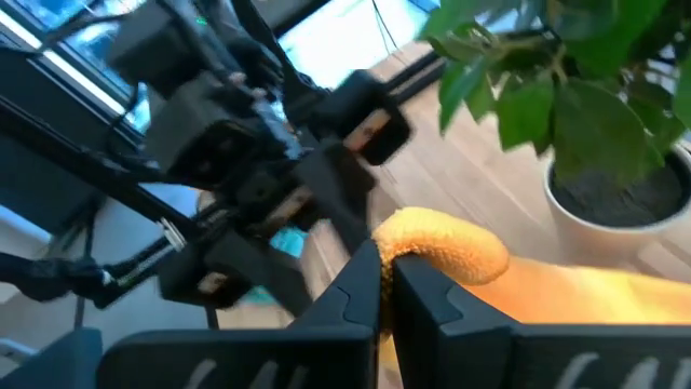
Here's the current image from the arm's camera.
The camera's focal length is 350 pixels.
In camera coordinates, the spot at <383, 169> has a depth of 27 in.
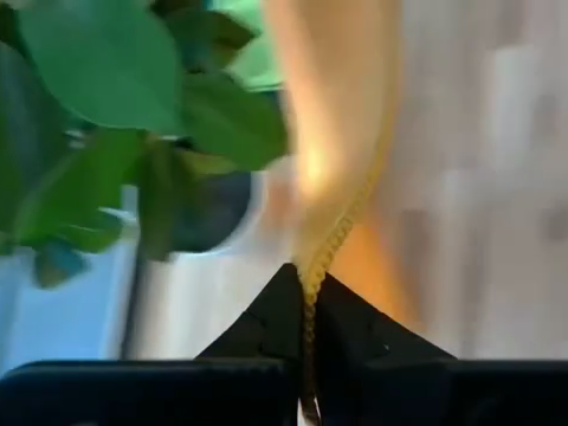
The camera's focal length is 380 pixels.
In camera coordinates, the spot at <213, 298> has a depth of 19 in.
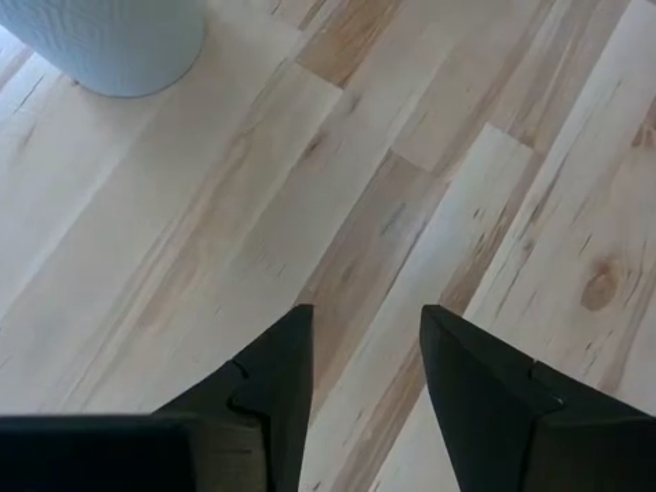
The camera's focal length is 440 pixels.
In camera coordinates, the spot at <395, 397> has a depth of 10 in.
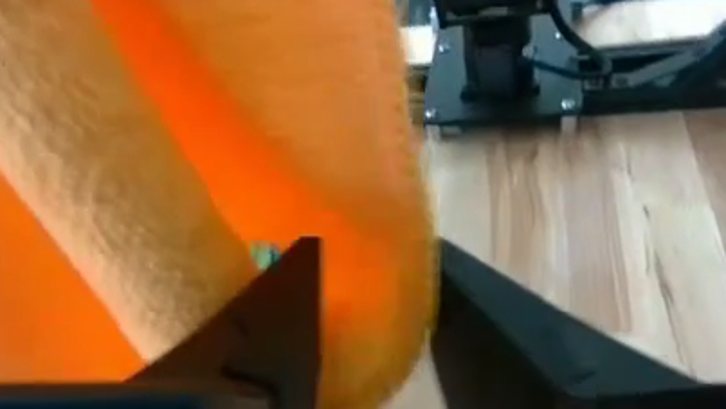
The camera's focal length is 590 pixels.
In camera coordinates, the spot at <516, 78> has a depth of 19 in.
